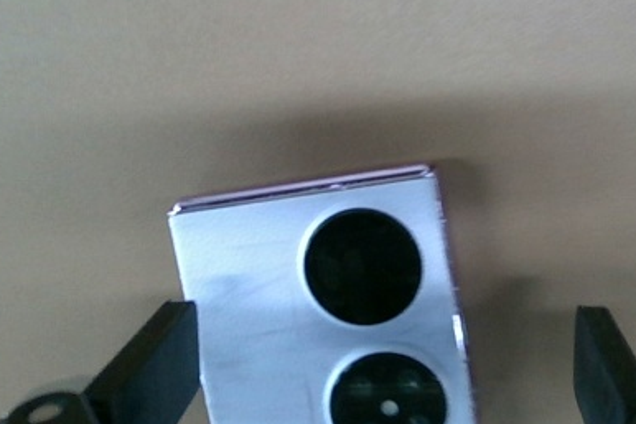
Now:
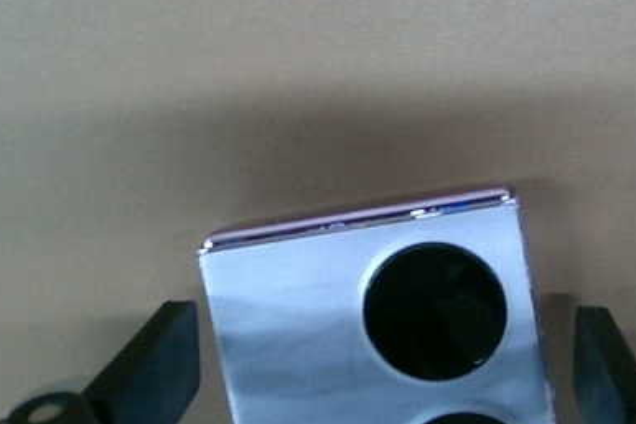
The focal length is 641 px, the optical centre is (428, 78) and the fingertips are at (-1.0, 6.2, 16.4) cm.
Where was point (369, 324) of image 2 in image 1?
[308, 277]
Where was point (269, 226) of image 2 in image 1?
[227, 194]
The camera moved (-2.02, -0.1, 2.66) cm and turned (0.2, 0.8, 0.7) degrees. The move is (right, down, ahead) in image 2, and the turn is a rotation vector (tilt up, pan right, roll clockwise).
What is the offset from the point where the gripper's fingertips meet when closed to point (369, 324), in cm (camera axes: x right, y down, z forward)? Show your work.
Same point in image 1: (308, 277)
Lens distortion: small
With the camera's turn undone = (308, 277) rotated by (-0.2, -0.8, -0.7) degrees = (301, 282)
Shift in x = 301 − 369 = -68 px
Pixels from centre = 301 − 428 = -127 px
Depth = (focal length × move right − pixels from centre × move ahead) / shift = (641 × (-2.02) − (-127) × 2.66) / (-68) = (-1294.82 − (-337.82)) / (-68) = -957 / (-68) = 14.1 cm
Right of the camera = (x − centre x) × depth / focal length = (369 − 428) × 14.1 / 641 = -1.3 cm
Down from the camera = (y − centre y) × depth / focal length = (324 − 78) × 14.1 / 641 = 5.4 cm
Offset = (right, down, depth) − fingertips = (-1.3, 5.4, 14.1) − (-1.0, 6.2, 16.4) = (-0.3, -0.8, -2.3) cm
Would the fingertips close on that exact spot? maybe
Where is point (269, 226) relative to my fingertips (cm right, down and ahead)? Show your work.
Same point in image 1: (227, 194)
Lens distortion: small
With the camera's turn undone = (227, 194) rotated by (-0.2, -0.8, -0.7) degrees = (218, 199)
Shift in x = 218 − 269 = -51 px
Pixels from centre = 218 − 428 = -210 px
Depth = (focal length × move right − pixels from centre × move ahead) / shift = (641 × (-2.02) − (-210) × 2.66) / (-51) = (-1294.82 − (-558.6)) / (-51) = -736.22 / (-51) = 14.4 cm
Right of the camera = (x − centre x) × depth / focal length = (269 − 428) × 14.4 / 641 = -3.6 cm
Down from the camera = (y − centre y) × depth / focal length = (226 − 78) × 14.4 / 641 = 3.3 cm
Offset = (right, down, depth) − fingertips = (-3.6, 3.3, 14.4) − (-1.0, 6.2, 16.4) = (-2.6, -2.9, -2.0) cm
Would the fingertips close on that exact spot? no
